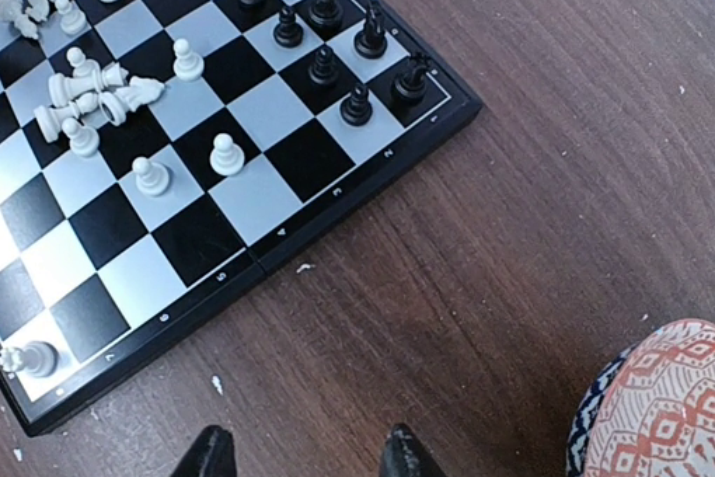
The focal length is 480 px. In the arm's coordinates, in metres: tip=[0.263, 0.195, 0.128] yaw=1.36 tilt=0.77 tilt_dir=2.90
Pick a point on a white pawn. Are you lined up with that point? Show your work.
White pawn: pixel (227, 159)
Where the gripper would land if lowered straight down: (299, 402)
Error right in the image ≈ -0.031 m
Error up in the image ≈ 0.108 m
Image right, in the arm's axes = (cos(yaw), sin(yaw)) = (cos(1.36), sin(1.36)) = (0.209, 0.978)
Image up, in the arm's axes = (-sin(yaw), cos(yaw)) = (-0.978, 0.209)
Move = error right * image right + error up * image up = -0.031 * (0.209, 0.978) + 0.108 * (-0.978, 0.209) = (-0.112, -0.008) m
Goal = tip + move = (0.263, 0.195) + (-0.112, -0.008) = (0.151, 0.187) m
Length of the move = sqrt((-0.112)^2 + (-0.008)^2) = 0.112 m
Lined up (within 0.02 m)? 0.112 >= 0.02, so no
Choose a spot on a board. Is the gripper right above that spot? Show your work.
Board: pixel (72, 261)
Where the gripper would land if lowered straight down: (299, 402)
Error right in the image ≈ -0.106 m
Error up in the image ≈ 0.061 m
Image right, in the arm's axes = (cos(yaw), sin(yaw)) = (cos(1.36), sin(1.36)) = (0.209, 0.978)
Image up, in the arm's axes = (-sin(yaw), cos(yaw)) = (-0.978, 0.209)
Move = error right * image right + error up * image up = -0.106 * (0.209, 0.978) + 0.061 * (-0.978, 0.209) = (-0.082, -0.091) m
Goal = tip + move = (0.263, 0.195) + (-0.082, -0.091) = (0.181, 0.104) m
Length of the move = sqrt((-0.082)^2 + (-0.091)^2) = 0.122 m
Lined up (within 0.02 m)? 0.122 >= 0.02, so no
